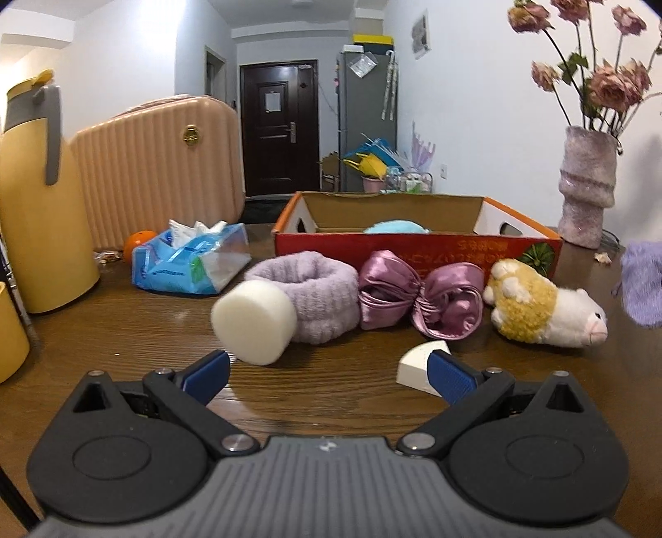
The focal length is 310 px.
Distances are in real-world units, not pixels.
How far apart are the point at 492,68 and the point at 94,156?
1.452 metres

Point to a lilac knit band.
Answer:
(315, 298)

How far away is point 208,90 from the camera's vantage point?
296.6 cm

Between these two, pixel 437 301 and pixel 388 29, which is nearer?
pixel 437 301

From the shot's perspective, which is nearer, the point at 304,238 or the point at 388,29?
the point at 304,238

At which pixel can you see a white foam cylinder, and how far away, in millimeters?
[255, 323], 208 millimeters

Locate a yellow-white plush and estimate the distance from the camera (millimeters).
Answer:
(542, 308), 207 millimeters

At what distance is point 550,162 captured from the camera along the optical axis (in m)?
0.786

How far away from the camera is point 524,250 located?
0.949ft

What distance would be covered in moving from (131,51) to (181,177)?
2.803m

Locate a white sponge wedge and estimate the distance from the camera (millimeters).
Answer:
(416, 366), 193 millimeters

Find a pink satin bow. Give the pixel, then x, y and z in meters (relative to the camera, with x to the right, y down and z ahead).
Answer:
[418, 296], at (0.076, 0.017, 0.260)

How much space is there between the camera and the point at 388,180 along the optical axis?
2.115 m

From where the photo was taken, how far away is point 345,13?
2971mm

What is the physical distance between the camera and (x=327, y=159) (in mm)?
4045

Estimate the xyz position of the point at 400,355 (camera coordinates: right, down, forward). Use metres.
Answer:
(0.055, 0.062, 0.234)

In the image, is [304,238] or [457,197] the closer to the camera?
[304,238]

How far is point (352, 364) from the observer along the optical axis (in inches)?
8.95

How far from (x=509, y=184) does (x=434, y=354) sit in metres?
1.228

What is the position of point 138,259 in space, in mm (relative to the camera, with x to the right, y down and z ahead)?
(-232, -21, 324)

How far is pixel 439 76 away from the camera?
1.564 m

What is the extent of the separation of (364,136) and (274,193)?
2.256 meters

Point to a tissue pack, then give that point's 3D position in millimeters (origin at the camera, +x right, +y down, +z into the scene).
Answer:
(188, 261), at (-157, -17, 321)
